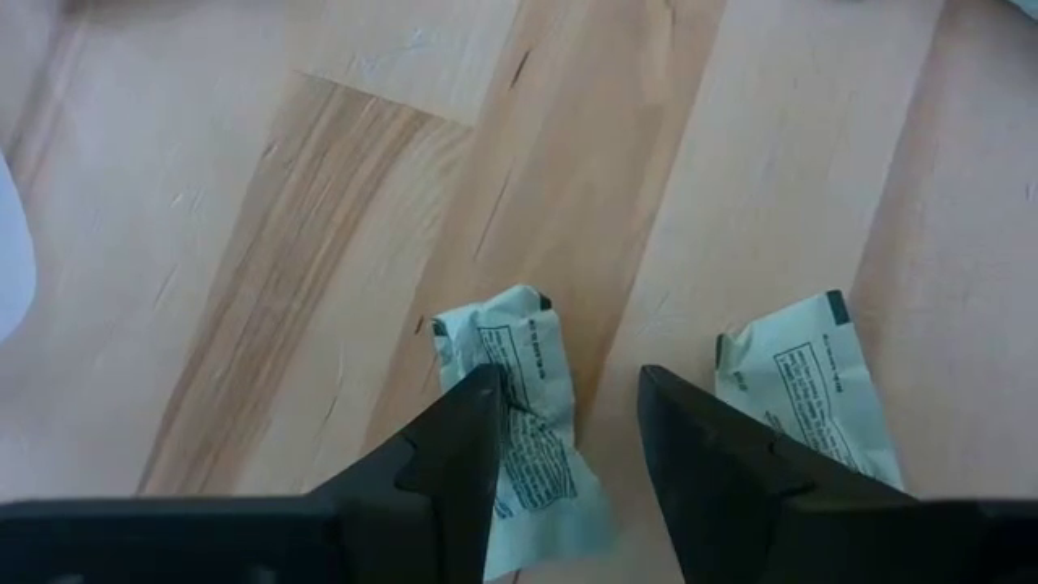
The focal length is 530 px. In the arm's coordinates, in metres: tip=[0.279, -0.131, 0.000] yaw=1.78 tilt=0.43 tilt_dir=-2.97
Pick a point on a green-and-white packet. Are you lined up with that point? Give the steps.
Green-and-white packet: pixel (553, 524)
Spot straight below the gripper: (572, 388)
Gap right in the image ~ -0.004 m
Gap up in the image ~ -0.028 m
Image right, in the arm's axes = (cos(yaw), sin(yaw)) = (cos(1.78), sin(1.78)) = (-0.208, 0.978)
Image up, in the arm's axes = (-sin(yaw), cos(yaw)) = (-0.978, -0.208)
Move = gap right * image right + gap up * image up = -0.004 * (-0.208, 0.978) + (-0.028) * (-0.978, -0.208) = (0.028, 0.002) m
Goal = tip + move = (0.279, -0.131) + (0.028, 0.002) = (0.307, -0.129) m
Length of the move = sqrt(0.028**2 + 0.002**2) = 0.028 m
Lined up (within 0.02 m)? 0.028 >= 0.02, so no
